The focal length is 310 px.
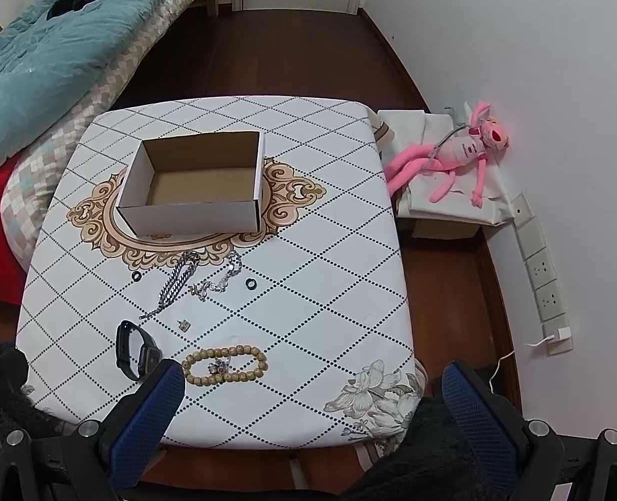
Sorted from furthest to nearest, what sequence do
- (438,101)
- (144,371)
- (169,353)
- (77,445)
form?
(438,101), (169,353), (144,371), (77,445)

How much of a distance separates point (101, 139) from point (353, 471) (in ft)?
3.053

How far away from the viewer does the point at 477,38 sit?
2.346ft

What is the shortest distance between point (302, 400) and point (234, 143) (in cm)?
33.6

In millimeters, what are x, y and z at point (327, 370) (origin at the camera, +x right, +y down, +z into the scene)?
(20, 132, 321)

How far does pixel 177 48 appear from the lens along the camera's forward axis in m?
1.394

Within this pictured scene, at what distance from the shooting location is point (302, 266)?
1.231 ft

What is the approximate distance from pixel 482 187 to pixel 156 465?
3.742 feet

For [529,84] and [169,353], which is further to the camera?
[529,84]

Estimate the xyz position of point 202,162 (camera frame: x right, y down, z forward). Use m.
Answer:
(-0.154, -0.131, 0.421)

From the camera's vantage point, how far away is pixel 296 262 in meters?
0.377

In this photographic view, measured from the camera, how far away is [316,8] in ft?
5.870

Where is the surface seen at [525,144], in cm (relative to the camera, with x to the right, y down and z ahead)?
(57.4, -29.6, 63.5)

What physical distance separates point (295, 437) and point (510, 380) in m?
0.743

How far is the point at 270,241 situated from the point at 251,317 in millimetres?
101

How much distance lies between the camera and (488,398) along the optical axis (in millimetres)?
75

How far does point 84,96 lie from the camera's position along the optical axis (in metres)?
0.500

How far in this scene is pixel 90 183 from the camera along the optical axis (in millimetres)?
407

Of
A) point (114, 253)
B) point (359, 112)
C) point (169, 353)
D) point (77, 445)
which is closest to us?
point (77, 445)

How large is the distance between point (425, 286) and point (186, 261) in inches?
27.80

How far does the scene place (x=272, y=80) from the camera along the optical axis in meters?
1.259

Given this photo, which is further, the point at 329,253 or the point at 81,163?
the point at 81,163

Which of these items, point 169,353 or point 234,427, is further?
point 169,353
